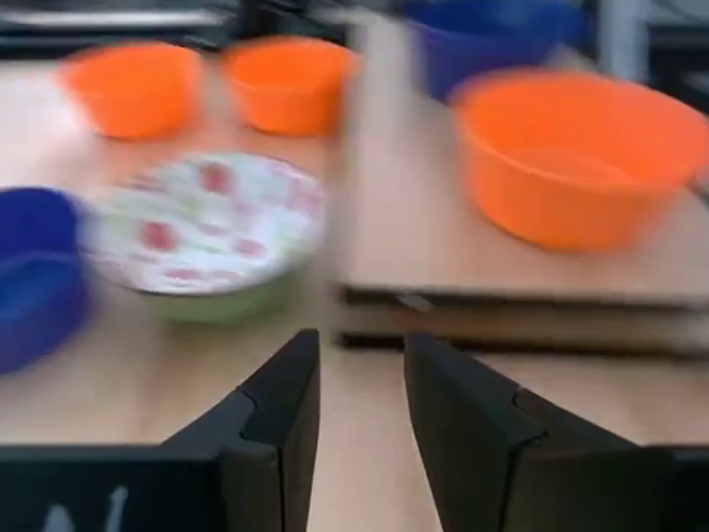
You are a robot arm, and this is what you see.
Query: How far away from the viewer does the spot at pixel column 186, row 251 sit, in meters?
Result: About 0.283 meters.
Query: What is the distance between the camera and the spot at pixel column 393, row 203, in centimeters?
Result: Around 26.9 centimeters.
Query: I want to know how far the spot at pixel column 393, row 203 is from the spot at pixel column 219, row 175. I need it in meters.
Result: Roughly 0.108 meters.
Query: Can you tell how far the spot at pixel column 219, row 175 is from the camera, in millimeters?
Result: I'd estimate 288 millimeters.
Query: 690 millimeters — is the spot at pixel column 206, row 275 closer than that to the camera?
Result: Yes
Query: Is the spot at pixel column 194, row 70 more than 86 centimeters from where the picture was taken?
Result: No
